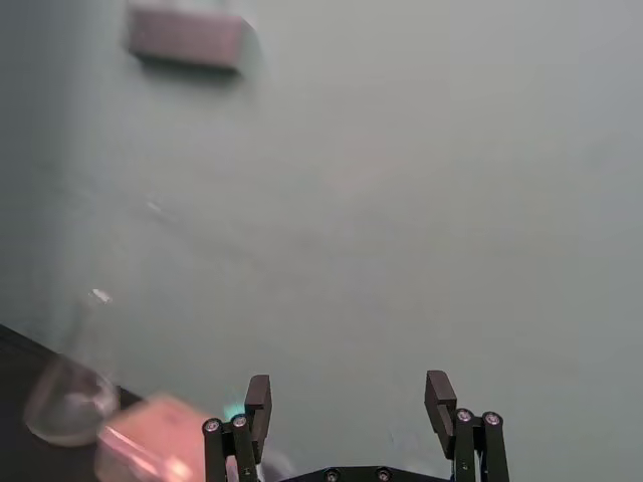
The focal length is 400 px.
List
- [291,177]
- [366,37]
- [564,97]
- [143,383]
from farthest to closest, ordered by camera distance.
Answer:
[143,383] → [291,177] → [366,37] → [564,97]

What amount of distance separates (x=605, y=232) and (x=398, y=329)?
0.245 metres

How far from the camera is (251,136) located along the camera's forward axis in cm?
51.4

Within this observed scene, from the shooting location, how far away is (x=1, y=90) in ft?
2.064

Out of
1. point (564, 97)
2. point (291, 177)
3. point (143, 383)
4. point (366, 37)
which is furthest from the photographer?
point (143, 383)

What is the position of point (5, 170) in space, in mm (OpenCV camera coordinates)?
(-535, -129, 655)

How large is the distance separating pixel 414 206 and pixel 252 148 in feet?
0.728

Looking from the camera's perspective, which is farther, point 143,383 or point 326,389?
point 143,383

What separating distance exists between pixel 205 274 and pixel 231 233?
0.076m

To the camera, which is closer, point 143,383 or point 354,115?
point 354,115

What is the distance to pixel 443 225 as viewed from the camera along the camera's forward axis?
0.454 meters

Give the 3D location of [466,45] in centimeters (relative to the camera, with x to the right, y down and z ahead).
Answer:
(15.1, -21.5, 41.9)

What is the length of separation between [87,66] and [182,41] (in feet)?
0.556

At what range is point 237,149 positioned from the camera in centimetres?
52.3

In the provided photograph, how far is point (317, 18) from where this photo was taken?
18.31 inches

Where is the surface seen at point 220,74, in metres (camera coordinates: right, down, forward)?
(-0.138, -0.227, 0.516)

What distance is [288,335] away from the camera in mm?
535

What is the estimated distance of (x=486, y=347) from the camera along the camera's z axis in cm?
45.7

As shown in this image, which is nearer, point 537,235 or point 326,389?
point 537,235

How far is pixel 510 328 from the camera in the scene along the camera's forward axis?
446 millimetres

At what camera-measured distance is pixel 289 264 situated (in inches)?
20.57

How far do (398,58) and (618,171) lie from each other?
0.256 metres

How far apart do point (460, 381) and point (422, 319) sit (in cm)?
8.5
